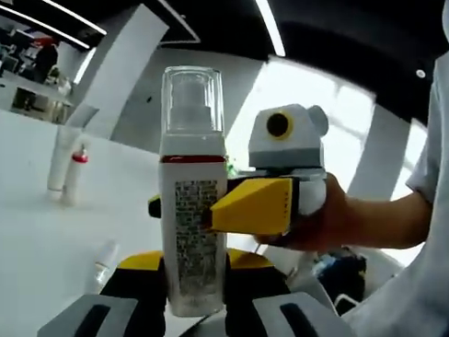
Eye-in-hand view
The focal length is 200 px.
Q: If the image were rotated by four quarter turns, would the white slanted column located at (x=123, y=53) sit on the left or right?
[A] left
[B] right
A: A
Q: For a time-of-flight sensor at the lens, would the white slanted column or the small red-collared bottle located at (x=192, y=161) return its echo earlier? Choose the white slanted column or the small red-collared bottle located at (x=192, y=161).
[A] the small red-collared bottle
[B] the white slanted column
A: A
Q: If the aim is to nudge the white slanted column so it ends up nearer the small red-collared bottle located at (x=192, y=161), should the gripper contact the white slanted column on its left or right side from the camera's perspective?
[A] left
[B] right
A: A
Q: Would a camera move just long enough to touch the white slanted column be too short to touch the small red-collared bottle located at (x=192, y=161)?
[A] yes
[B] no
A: B
